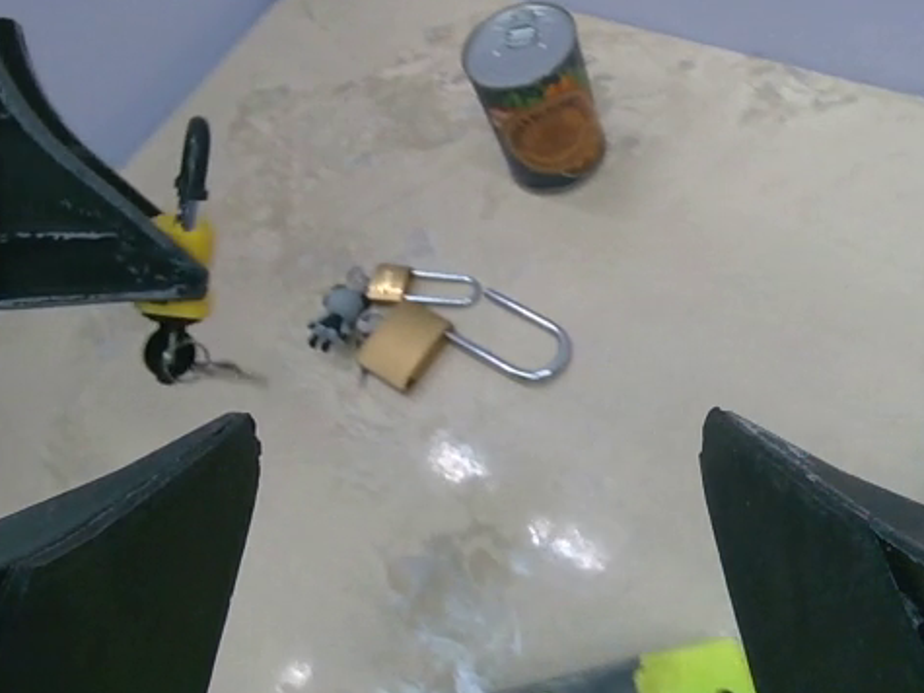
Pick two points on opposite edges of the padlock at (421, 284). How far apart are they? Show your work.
Real span ≈ 8.0 cm
Endpoints: (370, 282), (481, 288)
Apparent span = √((481 - 370)² + (288 - 282)²) = 111 px
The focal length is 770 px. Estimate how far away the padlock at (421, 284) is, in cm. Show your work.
Distance = focal length · real span / apparent span = 770 · 8.0 / 111 = 55.5 cm
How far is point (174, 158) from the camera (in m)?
0.715
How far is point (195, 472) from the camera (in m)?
0.117
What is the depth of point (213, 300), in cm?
61.0
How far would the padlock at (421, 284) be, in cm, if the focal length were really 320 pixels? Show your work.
Distance = focal length · real span / apparent span = 320 · 8.0 / 111 = 23.1 cm
